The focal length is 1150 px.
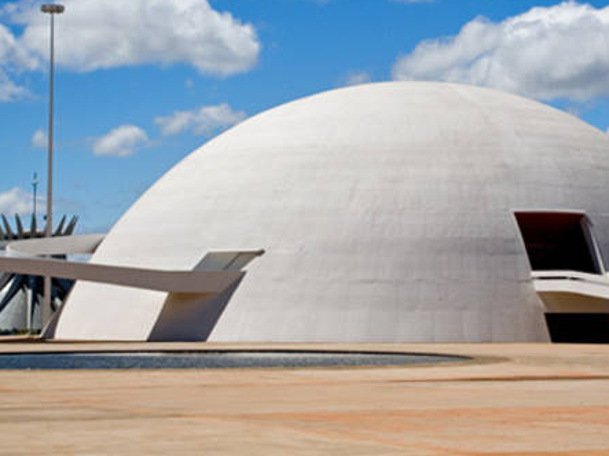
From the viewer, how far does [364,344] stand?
4494 centimetres

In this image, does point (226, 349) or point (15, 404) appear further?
point (226, 349)

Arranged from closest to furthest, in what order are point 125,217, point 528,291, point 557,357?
point 557,357 → point 528,291 → point 125,217

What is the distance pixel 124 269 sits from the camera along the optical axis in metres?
48.5

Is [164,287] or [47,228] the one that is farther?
[47,228]

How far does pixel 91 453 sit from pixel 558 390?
35.1 ft

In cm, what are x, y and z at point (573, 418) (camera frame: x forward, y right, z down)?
(1511, 357, 253)

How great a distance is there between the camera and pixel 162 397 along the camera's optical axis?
63.4 ft

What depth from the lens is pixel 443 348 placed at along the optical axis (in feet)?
134

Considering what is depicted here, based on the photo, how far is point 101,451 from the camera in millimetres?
12076

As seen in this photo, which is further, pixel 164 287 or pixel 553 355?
pixel 164 287

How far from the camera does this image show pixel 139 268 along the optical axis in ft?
161

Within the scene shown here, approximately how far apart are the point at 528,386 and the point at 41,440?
10.8m

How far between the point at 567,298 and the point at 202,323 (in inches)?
611

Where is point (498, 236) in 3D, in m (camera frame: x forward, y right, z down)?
(48.88, 8.27, 0.38)

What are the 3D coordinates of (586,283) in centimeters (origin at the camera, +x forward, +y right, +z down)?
(4700, 1162, 230)

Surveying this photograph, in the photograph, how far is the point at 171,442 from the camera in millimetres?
12810

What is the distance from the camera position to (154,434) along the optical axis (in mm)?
13632

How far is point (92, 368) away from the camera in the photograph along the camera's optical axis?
29.0 meters

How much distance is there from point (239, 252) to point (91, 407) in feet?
108

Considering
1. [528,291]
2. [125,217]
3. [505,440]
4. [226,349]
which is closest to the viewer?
[505,440]

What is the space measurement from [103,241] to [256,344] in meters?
16.2

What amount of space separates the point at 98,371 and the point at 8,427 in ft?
40.1
